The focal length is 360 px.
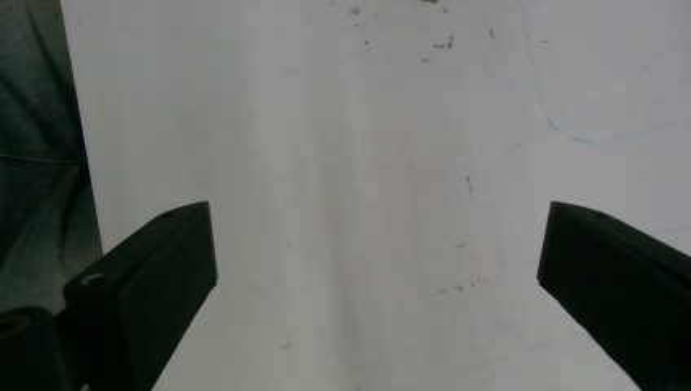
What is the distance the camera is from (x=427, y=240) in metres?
0.23

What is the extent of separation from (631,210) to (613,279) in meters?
0.22

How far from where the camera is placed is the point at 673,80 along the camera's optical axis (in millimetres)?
249

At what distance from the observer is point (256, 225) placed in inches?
8.70

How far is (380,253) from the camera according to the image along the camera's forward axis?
0.23m

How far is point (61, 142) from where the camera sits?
347mm

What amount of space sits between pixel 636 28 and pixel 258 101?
10.56 inches

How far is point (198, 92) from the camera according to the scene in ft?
0.73

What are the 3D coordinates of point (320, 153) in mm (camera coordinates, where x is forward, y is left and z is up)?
(226, 16, 26)

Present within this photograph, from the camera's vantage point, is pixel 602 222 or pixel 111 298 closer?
pixel 111 298

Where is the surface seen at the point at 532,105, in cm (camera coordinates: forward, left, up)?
(24.0, -12.7, 6.1)

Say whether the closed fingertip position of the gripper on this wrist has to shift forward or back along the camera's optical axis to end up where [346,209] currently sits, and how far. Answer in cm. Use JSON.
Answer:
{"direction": "forward", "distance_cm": 11.4}

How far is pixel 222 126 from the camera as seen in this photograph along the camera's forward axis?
0.730 feet

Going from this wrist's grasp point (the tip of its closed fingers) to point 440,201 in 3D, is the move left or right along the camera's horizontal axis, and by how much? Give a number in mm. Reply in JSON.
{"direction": "right", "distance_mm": 54}

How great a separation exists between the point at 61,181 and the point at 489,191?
15.33 inches

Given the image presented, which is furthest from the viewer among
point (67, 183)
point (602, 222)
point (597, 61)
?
point (67, 183)

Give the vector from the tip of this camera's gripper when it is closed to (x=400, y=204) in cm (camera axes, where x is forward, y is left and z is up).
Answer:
(11.6, -2.7, 0.1)

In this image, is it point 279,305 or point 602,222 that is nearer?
point 602,222

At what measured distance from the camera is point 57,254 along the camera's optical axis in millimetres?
310

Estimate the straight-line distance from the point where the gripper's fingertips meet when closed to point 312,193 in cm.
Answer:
11.6

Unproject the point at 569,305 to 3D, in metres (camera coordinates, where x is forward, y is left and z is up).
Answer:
(0.088, -0.056, -0.028)

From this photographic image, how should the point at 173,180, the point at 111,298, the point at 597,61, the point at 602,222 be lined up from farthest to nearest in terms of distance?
the point at 597,61 → the point at 173,180 → the point at 602,222 → the point at 111,298

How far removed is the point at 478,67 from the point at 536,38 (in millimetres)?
48

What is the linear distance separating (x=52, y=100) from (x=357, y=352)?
1.192 ft

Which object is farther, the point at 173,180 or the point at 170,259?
the point at 173,180

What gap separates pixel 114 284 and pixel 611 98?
0.993ft

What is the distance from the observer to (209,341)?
0.21 meters
